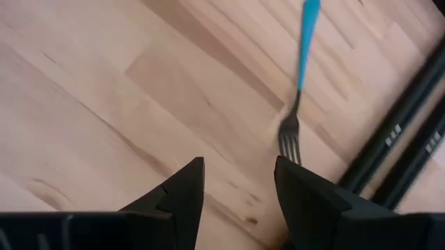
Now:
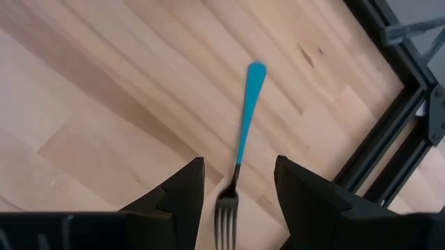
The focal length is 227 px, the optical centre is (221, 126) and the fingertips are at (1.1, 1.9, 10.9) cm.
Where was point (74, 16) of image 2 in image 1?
out of view
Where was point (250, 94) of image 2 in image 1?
[307, 27]
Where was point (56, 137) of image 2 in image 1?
[139, 60]
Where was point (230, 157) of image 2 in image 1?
[290, 87]
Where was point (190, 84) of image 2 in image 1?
[253, 15]
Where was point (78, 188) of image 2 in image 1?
[156, 108]
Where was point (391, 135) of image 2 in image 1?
[438, 74]
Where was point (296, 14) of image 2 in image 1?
out of view
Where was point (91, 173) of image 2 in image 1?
[168, 94]
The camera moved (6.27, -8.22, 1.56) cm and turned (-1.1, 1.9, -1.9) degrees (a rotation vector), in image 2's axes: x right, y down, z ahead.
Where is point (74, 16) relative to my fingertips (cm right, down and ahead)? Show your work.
Same point in image 1: out of view, so can't triangulate
Depth by eye ≈ 19.9 cm
Right of the camera ≈ -13.0 cm
Down from the camera ≈ -9.8 cm
From the fingertips = (right, down, depth) − fingertips = (-13.0, -9.8, 19.9) − (1.1, 1.9, 10.9) = (-14.1, -11.7, 9.0) cm
Between the fingers? no
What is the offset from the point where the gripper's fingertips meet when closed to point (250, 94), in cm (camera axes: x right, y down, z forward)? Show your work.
Same point in image 1: (307, 27)
Lens distortion: small
Without the rotation = (307, 27) rotated by (1.1, -1.9, 1.9) degrees = (302, 26)
Shift in y = 26 − 94 = -68 px
Pixels from centre = 26 − 126 = -100 px
Depth = (focal length × move down − pixels from centre × move ahead) ÷ shift = (227 × (-8.22) − (-100) × 1.56) ÷ (-68) = (-1865.94 − (-156)) ÷ (-68) = -1709.94 ÷ (-68) = 25.1 cm
Right of the camera = (x − centre x) × depth ÷ focal length = (250 − 221) × 25.1 ÷ 227 = 3.2 cm
Down from the camera = (y − centre y) × depth ÷ focal length = (94 − 126) × 25.1 ÷ 227 = -3.5 cm
From the fingertips = (right, down, depth) − fingertips = (3.2, -3.5, 25.1) − (1.1, 1.9, 10.9) = (2.1, -5.4, 14.2) cm
Between the fingers? no
